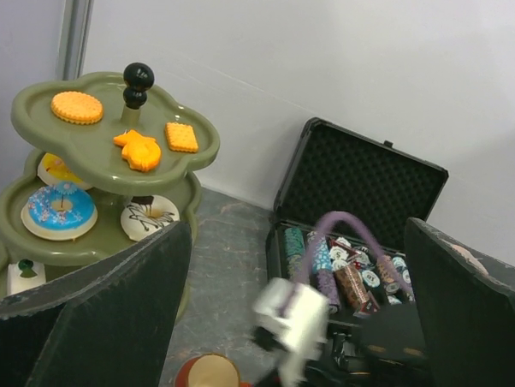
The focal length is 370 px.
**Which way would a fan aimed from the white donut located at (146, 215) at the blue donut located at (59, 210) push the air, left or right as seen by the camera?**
left

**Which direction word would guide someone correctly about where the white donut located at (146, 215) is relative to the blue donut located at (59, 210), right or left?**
right

